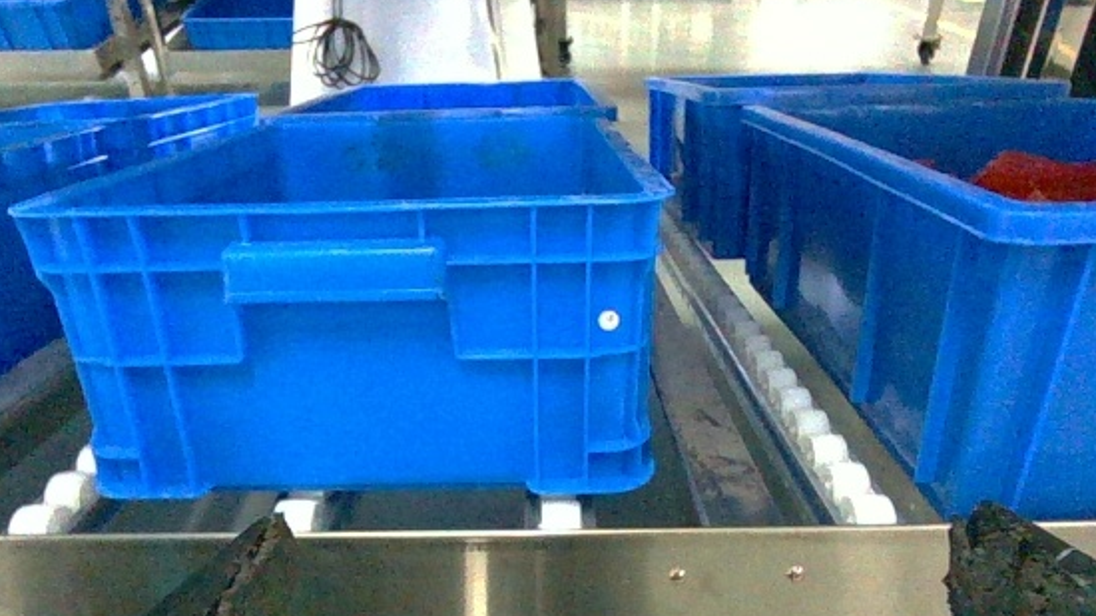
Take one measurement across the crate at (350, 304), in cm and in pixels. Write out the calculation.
Actual size ≈ 29.1 cm
Endpoints: (61, 307), (651, 301)
Apparent size = √((651 - 61)² + (307 - 301)²) = 590 px
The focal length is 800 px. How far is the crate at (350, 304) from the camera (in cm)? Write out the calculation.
Distance from the camera = focal length × actual size / apparent size = 800 × 29.1 / 590 = 39.5 cm
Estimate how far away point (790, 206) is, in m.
0.67
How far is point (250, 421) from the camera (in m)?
0.41
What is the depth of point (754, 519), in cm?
41.1
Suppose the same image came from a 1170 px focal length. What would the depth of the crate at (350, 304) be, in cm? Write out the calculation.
Distance from the camera = focal length × actual size / apparent size = 1170 × 29.1 / 590 = 57.7 cm
